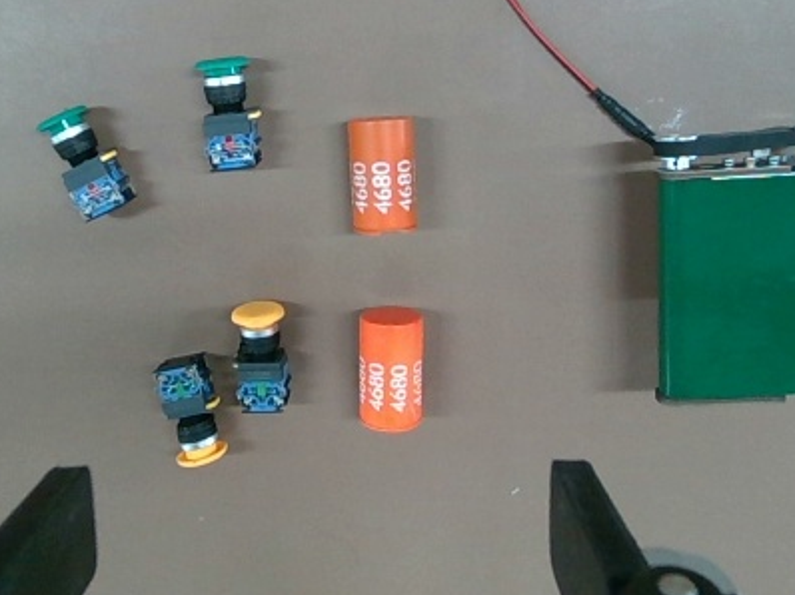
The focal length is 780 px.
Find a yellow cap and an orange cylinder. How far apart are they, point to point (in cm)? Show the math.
Yellow cap: pixel (260, 314), depth ≈ 56.3 cm
Orange cylinder: pixel (390, 328), depth ≈ 54.2 cm
Difference across the image ≈ 9.4 cm
Depth difference = 56.3 − 54.2 = 2.1 cm
Total distance = √(difference across the image² + depth difference²) = √(9.4² + 2.1²) = 9.6 cm
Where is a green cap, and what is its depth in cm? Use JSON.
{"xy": [70, 118], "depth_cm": 54.5}
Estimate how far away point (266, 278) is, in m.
0.586
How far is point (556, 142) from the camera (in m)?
0.558
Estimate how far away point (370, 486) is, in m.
0.607
